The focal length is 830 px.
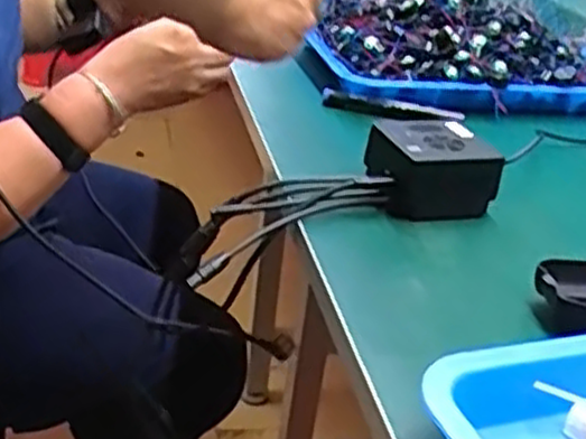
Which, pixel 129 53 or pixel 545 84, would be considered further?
pixel 545 84

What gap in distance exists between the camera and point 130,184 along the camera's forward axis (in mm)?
1141

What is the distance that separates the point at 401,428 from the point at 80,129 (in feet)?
1.47

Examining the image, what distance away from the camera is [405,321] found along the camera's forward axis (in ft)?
1.62

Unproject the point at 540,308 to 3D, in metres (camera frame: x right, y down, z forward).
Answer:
(0.153, 0.055, 0.520)

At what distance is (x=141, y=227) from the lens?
1.15m

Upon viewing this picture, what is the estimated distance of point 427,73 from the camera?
0.81 meters

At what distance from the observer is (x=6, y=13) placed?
0.87 metres

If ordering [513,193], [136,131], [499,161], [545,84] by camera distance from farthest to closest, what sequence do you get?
[136,131]
[545,84]
[513,193]
[499,161]

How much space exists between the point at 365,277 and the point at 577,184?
283mm

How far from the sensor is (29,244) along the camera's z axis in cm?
88.1

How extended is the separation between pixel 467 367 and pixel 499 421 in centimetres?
3.2

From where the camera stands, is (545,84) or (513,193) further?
(545,84)

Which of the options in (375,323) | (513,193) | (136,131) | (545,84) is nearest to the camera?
(375,323)

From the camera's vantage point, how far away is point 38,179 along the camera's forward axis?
2.380 ft

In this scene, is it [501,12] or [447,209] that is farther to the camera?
[501,12]

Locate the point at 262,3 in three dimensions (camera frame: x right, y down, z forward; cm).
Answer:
(-1.8, -12.6, 48.7)

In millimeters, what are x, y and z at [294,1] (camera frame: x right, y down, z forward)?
(1, -131, 501)

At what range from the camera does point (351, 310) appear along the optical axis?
0.49m

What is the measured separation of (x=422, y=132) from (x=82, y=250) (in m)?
0.48

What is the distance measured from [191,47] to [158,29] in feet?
0.11

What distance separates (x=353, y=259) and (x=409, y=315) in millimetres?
66

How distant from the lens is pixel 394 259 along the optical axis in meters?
0.56
